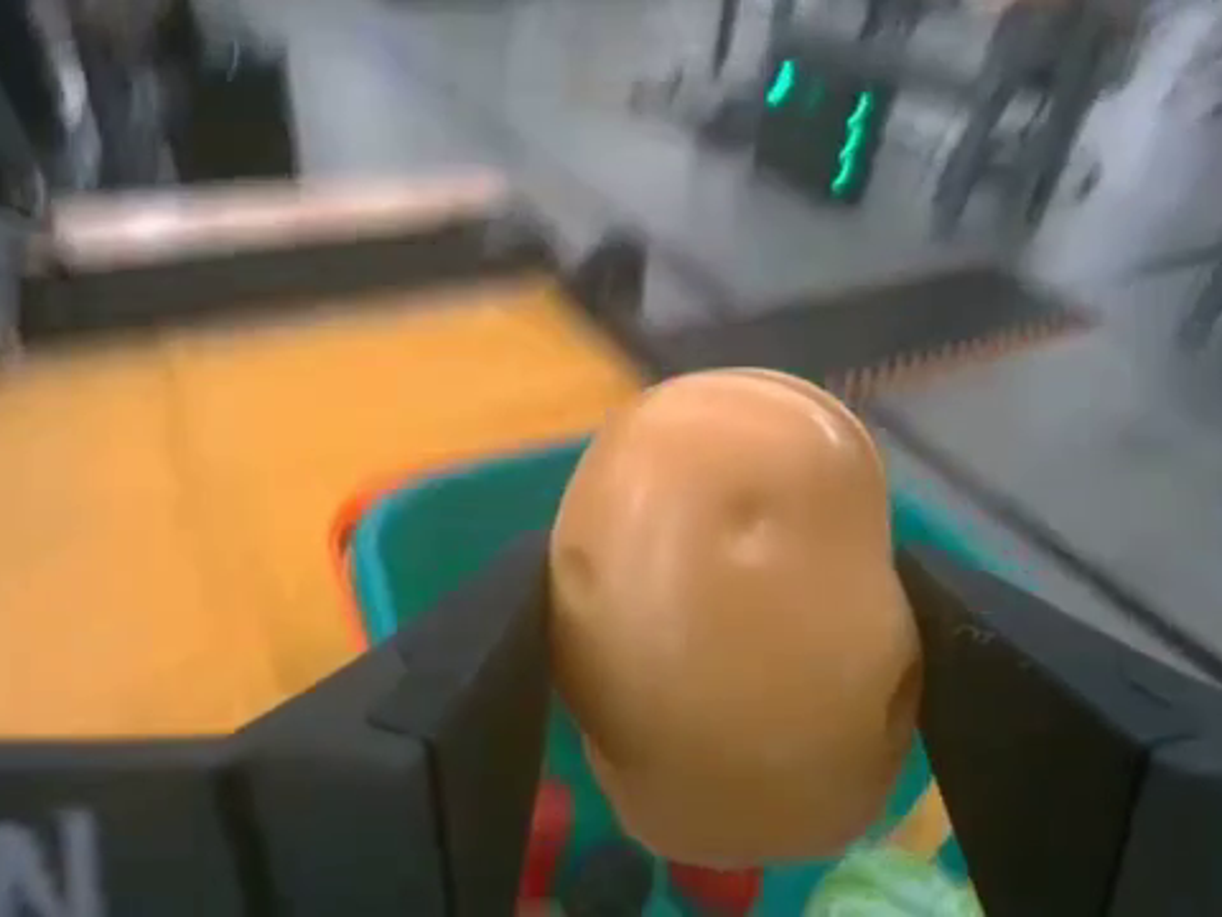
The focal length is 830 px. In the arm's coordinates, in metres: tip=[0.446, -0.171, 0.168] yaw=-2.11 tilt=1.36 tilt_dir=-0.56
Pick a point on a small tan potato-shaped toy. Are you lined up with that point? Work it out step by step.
Small tan potato-shaped toy: at (719, 607)
Spot straight below the gripper: (718, 593)
Error right in the image ≈ -0.003 m
Error up in the image ≈ -0.016 m
Image right, in the arm's axes = (cos(yaw), sin(yaw)) = (cos(-2.11), sin(-2.11)) = (-0.513, -0.858)
Image up, in the arm's axes = (-sin(yaw), cos(yaw)) = (0.858, -0.513)
Move = error right × image right + error up × image up = -0.003 × (-0.513, -0.858) + (-0.016) × (0.858, -0.513) = (-0.012, 0.011) m
Goal = tip + move = (0.446, -0.171) + (-0.012, 0.011) = (0.434, -0.160) m
Length of the move = √((-0.012)² + 0.011²) = 0.016 m
Lined up (within 0.02 m)? 0.016 < 0.02, so yes
